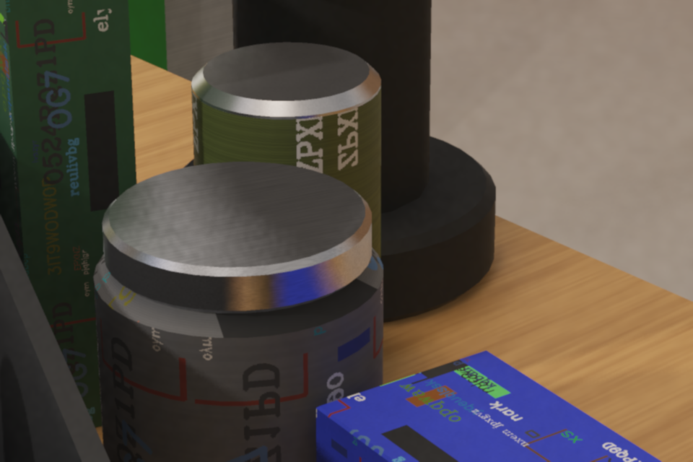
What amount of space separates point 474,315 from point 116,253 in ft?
0.801

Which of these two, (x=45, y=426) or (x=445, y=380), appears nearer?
(x=45, y=426)

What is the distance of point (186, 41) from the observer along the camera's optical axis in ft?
7.857

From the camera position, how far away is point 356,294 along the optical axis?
65.2cm

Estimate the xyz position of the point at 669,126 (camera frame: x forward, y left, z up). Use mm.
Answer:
(2972, -439, 142)

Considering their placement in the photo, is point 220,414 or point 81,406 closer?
point 81,406

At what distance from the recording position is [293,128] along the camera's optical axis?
73.4 centimetres

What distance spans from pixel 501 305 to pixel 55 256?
0.201 metres

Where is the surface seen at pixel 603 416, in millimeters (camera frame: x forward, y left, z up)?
(786, -92, -67)

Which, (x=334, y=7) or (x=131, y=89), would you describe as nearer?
(x=131, y=89)

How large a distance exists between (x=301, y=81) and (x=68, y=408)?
9.04 inches

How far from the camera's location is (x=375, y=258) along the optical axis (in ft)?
2.216

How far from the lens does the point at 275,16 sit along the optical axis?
2.719 ft

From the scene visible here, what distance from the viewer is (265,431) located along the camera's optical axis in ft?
2.121

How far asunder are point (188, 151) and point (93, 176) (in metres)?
0.272

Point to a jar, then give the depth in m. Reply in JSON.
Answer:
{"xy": [234, 312], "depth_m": 0.635}

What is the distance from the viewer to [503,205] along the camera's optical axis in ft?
8.977

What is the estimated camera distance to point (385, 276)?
2.757ft
